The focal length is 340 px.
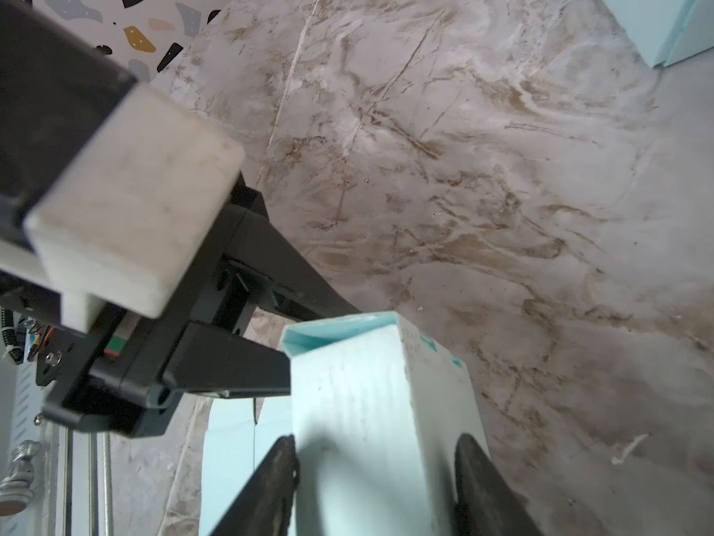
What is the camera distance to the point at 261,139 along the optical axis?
1.096 feet

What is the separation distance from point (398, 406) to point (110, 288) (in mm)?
67

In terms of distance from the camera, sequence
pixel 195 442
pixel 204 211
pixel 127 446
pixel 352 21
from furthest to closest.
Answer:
1. pixel 352 21
2. pixel 127 446
3. pixel 195 442
4. pixel 204 211

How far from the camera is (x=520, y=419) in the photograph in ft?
0.529

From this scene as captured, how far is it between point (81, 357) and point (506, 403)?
17.2cm

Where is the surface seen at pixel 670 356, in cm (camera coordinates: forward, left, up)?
(14.2, -13.6, -3.6)

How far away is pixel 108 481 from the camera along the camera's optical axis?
0.906ft

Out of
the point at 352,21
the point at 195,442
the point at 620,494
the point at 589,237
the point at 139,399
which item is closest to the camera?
the point at 139,399

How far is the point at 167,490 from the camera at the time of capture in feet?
0.809

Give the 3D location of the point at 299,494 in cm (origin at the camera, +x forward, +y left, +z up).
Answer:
(9.4, 1.5, -5.6)

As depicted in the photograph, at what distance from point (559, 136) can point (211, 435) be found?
28.0 cm

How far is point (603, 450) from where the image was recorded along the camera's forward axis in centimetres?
14.3

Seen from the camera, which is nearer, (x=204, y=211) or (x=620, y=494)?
(x=204, y=211)

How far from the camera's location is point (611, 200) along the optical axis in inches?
6.78

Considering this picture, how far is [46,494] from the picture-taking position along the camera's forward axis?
0.985ft

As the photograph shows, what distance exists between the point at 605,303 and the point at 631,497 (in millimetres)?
76

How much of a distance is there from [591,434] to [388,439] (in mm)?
116

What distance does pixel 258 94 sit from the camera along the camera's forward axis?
0.365 m

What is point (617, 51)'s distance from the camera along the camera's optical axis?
196 millimetres

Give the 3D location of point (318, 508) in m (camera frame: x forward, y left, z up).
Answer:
(0.090, 0.009, -0.057)

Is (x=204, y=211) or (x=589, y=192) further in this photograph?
(x=589, y=192)

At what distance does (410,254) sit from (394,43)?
0.189 m

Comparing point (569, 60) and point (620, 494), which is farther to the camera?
point (569, 60)
